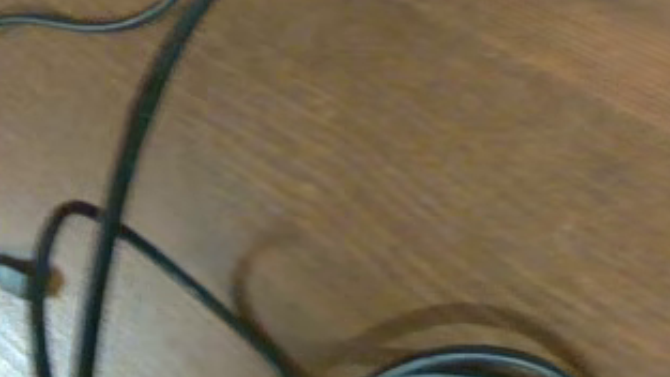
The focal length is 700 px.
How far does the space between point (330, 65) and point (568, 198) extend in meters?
0.12

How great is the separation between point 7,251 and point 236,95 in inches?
5.94

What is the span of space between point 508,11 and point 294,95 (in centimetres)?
10.0

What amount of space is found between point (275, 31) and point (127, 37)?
0.09 meters

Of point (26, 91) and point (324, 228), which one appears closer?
point (324, 228)

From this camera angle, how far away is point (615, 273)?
0.831 feet

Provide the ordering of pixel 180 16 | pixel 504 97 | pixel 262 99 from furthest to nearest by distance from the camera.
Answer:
pixel 180 16 > pixel 262 99 > pixel 504 97

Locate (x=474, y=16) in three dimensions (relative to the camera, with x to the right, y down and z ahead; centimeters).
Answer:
(5.9, -7.3, 29.3)

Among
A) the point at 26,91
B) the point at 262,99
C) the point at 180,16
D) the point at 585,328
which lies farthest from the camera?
the point at 26,91

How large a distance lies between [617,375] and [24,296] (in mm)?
280

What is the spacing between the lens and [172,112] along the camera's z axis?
1.121 ft

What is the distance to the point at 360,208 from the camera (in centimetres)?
29.5

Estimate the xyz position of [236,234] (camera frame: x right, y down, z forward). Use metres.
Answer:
(-0.044, 0.021, 0.315)

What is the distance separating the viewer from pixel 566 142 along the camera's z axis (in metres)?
0.27

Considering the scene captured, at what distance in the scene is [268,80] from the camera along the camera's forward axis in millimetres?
325

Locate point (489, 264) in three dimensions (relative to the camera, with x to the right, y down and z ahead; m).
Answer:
(0.060, 0.030, 0.271)

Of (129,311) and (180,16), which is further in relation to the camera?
(180,16)

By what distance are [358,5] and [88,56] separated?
15.2 centimetres

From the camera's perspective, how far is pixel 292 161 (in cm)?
31.2

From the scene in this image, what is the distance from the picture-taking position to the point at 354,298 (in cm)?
28.8

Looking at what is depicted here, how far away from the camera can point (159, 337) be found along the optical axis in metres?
0.32

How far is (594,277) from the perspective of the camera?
0.840ft

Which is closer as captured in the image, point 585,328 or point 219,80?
point 585,328
